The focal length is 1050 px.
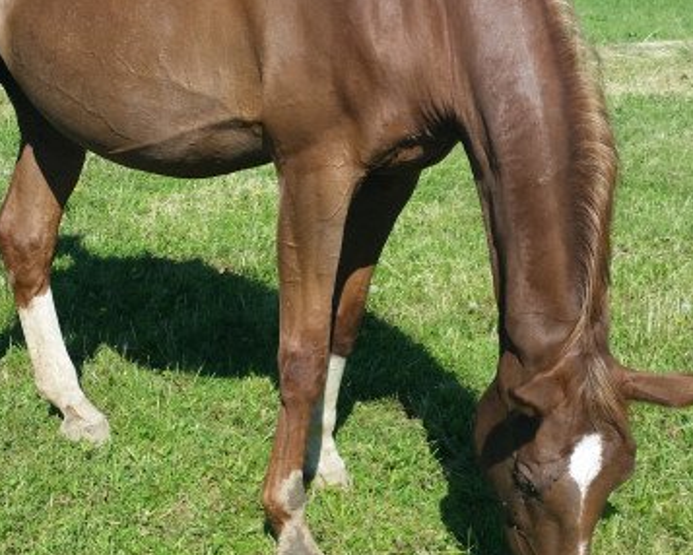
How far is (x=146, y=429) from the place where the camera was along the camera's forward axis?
4437 millimetres

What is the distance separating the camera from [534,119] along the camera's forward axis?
2994 mm

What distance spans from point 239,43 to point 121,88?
0.57m

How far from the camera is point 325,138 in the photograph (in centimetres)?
331

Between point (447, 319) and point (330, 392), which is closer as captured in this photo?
point (330, 392)

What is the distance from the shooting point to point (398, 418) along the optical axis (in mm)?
4670

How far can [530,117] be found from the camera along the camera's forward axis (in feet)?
9.84

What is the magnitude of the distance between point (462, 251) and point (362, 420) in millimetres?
2215

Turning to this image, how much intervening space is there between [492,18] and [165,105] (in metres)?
1.24

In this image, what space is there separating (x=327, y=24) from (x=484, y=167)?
2.15 feet

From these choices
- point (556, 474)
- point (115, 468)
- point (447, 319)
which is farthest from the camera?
point (447, 319)

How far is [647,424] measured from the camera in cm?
439

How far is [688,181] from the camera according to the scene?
27.0ft

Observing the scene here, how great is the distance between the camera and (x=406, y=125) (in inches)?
128

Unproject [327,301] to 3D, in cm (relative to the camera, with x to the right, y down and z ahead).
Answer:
(-6, 8, 349)

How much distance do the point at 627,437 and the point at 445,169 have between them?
20.1 ft

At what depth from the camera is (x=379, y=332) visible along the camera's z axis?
5.46m

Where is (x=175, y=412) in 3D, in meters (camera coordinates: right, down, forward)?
(-0.75, 0.59, 4.61)

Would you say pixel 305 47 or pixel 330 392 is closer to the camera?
pixel 305 47

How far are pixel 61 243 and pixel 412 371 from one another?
280 centimetres

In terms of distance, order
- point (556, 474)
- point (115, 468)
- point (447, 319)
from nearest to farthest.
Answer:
point (556, 474)
point (115, 468)
point (447, 319)

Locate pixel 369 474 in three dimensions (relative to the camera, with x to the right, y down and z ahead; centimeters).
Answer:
(9, 78, 418)

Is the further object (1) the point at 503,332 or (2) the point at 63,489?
(2) the point at 63,489
